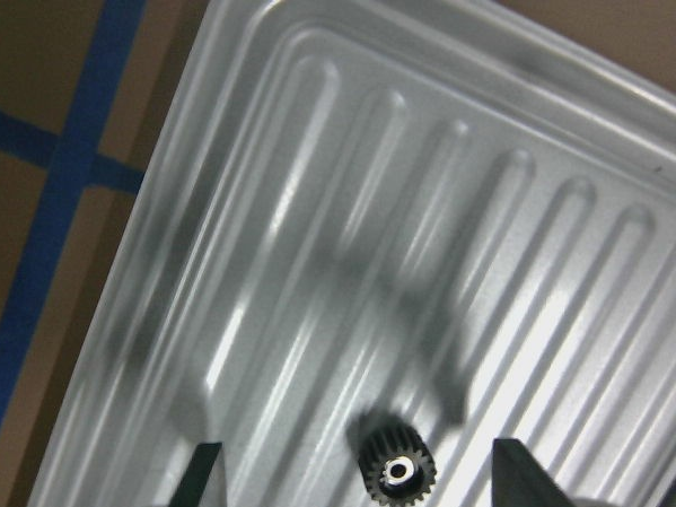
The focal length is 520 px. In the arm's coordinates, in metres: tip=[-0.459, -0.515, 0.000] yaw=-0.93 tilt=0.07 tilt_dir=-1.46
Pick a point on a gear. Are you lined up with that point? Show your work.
Gear: pixel (396, 462)
Going straight down, the gripper lands at: (355, 460)
Gap right in the image: about 0.012 m
Gap up in the image: about 0.002 m
Image right, in the arm's axes = (cos(yaw), sin(yaw)) = (cos(-0.93), sin(-0.93)) = (0.598, -0.802)
Image up, in the arm's axes = (-sin(yaw), cos(yaw)) = (0.802, 0.598)
Move = gap right * image right + gap up * image up = 0.012 * (0.598, -0.802) + 0.002 * (0.802, 0.598) = (0.009, -0.008) m
New position = tip + move = (-0.459, -0.515) + (0.009, -0.008) = (-0.450, -0.523) m
Length of the move = sqrt(0.009^2 + (-0.008)^2) = 0.012 m
Lined up (within 0.02 m)? 0.012 < 0.02, so yes
